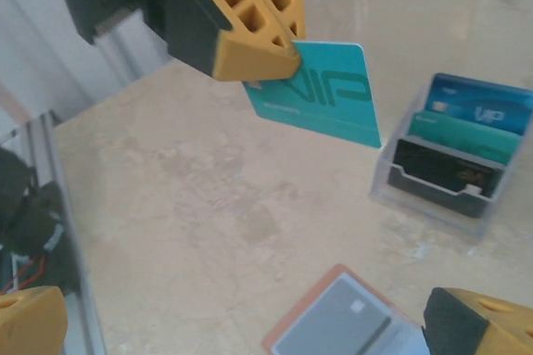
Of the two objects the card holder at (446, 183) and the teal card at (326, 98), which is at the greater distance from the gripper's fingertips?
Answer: card holder
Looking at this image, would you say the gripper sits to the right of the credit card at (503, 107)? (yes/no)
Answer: No
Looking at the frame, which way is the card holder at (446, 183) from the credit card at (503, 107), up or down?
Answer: down
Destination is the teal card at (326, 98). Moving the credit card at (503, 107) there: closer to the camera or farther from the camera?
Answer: closer
